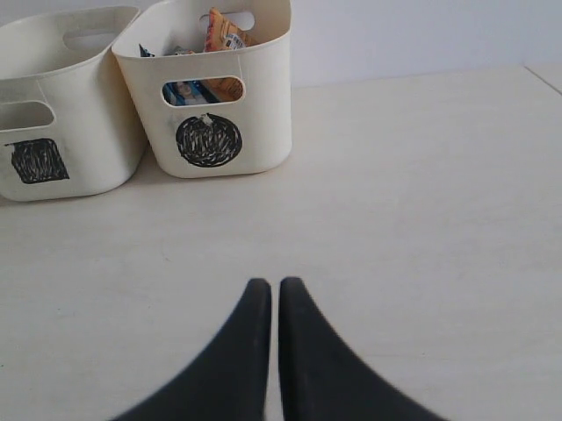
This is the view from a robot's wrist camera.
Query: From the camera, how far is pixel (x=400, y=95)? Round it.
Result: 61 cm
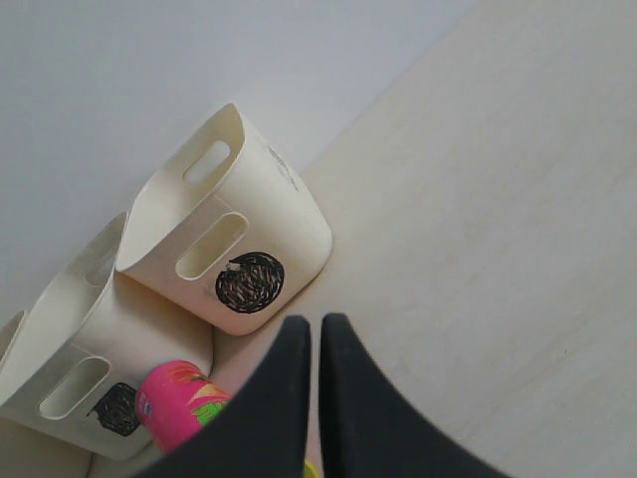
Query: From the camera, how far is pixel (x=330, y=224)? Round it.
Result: 55 cm
